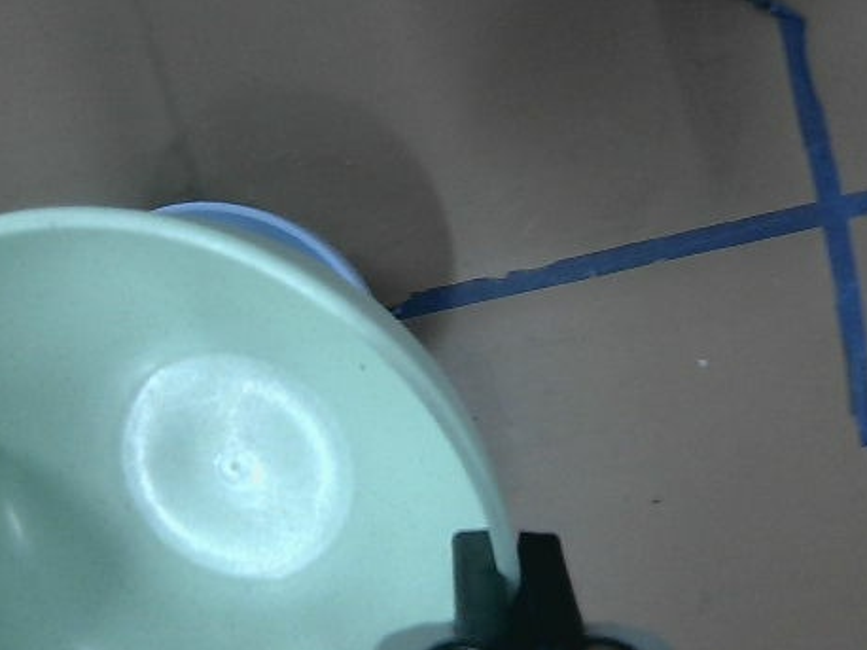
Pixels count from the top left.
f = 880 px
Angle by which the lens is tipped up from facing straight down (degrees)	18
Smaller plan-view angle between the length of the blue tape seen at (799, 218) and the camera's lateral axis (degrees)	15
